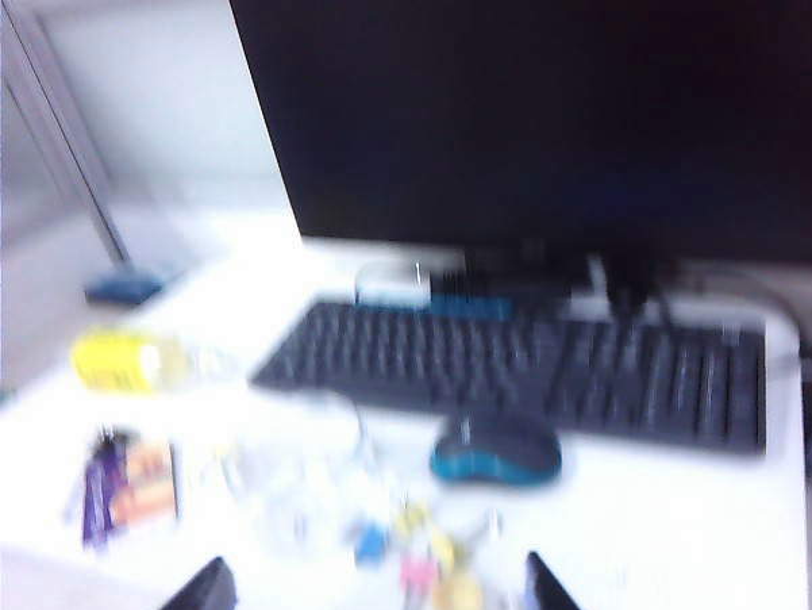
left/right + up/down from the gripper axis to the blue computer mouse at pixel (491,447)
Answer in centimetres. Right: 3.9 centimetres, down: 22.0 centimetres
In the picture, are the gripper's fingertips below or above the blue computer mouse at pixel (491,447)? Below
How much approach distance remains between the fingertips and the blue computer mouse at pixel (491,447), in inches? 10.3 inches
